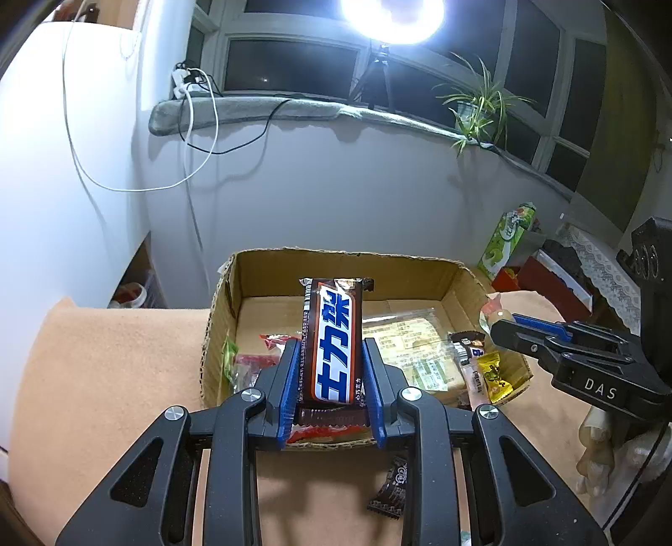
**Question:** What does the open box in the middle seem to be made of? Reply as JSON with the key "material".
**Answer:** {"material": "cardboard"}

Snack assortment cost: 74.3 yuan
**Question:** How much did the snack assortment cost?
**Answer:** The snack assortment cost 74.3 yuan.

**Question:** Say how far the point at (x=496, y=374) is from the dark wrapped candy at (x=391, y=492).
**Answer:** Approx. 137 mm.

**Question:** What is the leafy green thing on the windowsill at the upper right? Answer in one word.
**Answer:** Plant

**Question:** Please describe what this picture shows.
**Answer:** A gripper holds a wrapped snack in front of an open box of packaged food, with a second gripper at the right and a window and bright light behind.

